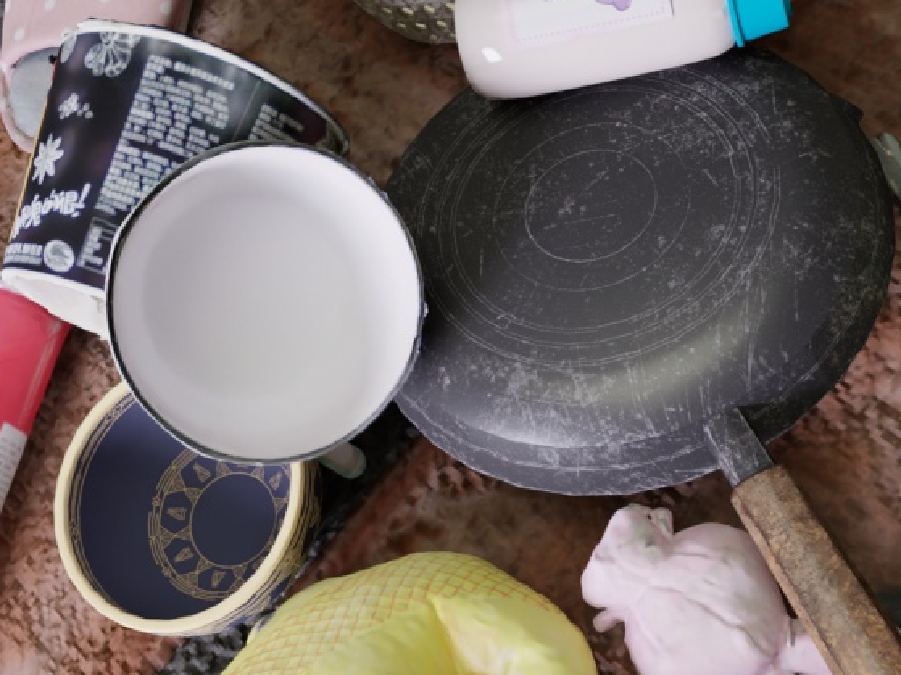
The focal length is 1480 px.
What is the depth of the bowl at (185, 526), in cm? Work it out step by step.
Endpoints: (59, 468), (298, 571)
Physical span ≈ 10.8 cm
Span in the image = √((298 − 59)² + (571 − 468)²) = 260 px
Distance from the camera = focal length × physical span / span in the image = 1480 × 10.8 / 260 = 61.5 cm
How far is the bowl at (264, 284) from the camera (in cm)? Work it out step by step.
Endpoints: (262, 142), (262, 465)
Physical span ≈ 12.0 cm
Span in the image = 465 − 142 = 323 px
Distance from the camera = focal length × physical span / span in the image = 1480 × 12.0 / 323 = 55.0 cm
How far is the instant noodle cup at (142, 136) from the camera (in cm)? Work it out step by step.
Endpoints: (184, 35), (105, 334)
Physical span ≈ 13.3 cm
Span in the image = √((184 − 105)² + (334 − 35)²) = 309 px
Distance from the camera = focal length × physical span / span in the image = 1480 × 13.3 / 309 = 63.7 cm
